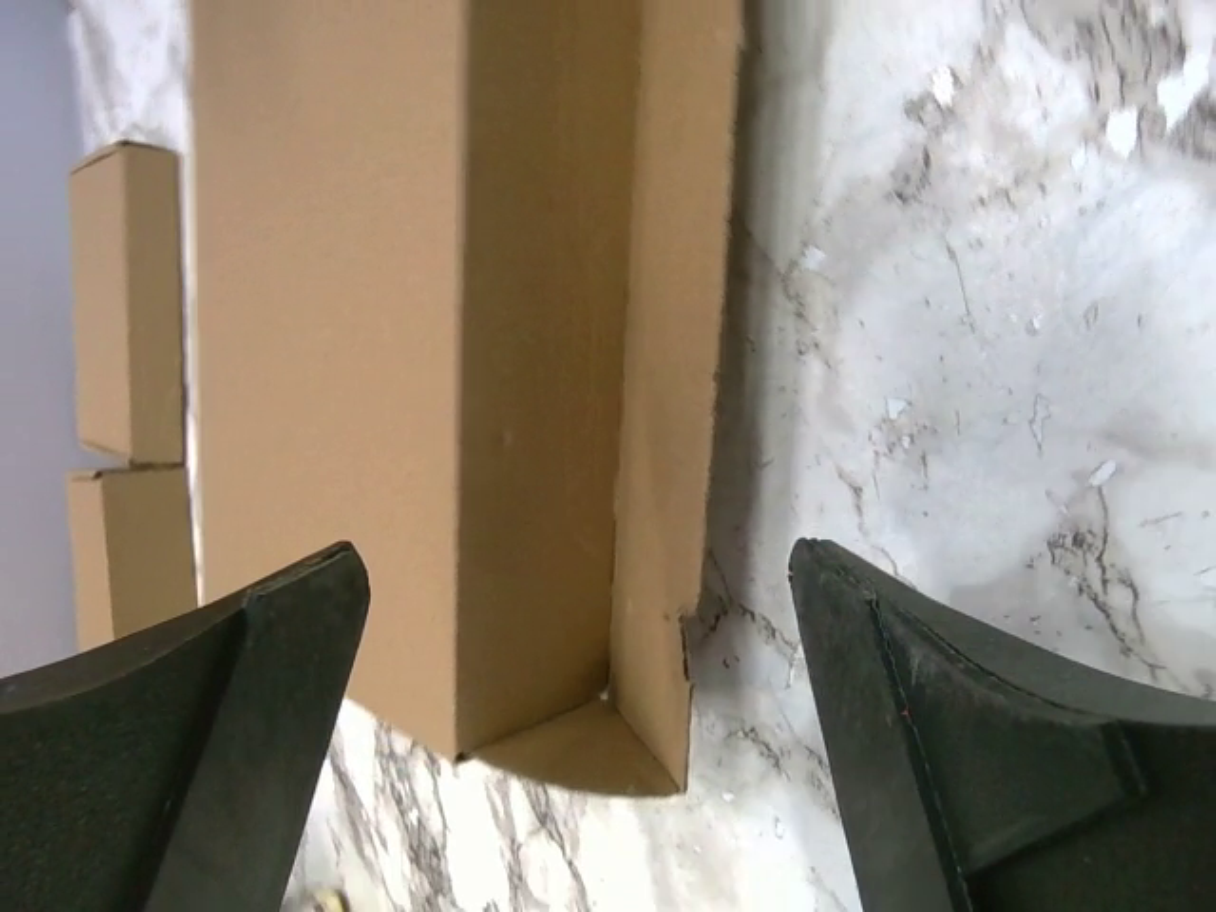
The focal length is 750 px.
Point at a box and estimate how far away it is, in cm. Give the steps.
Position in the image: (124, 189)
Opposite edges: (122, 143), (133, 462)
Size in pixels = sqrt((133 - 122)^2 + (462 - 143)^2) = 319 px
True size: about 19.7 cm
Distance = focal length * true size / size in pixels = 750 * 19.7 / 319 = 46.3 cm
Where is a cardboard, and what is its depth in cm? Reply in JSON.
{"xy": [466, 200], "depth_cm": 18.2}
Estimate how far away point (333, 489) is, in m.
0.234
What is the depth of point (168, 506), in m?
0.485
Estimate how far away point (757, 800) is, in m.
0.210
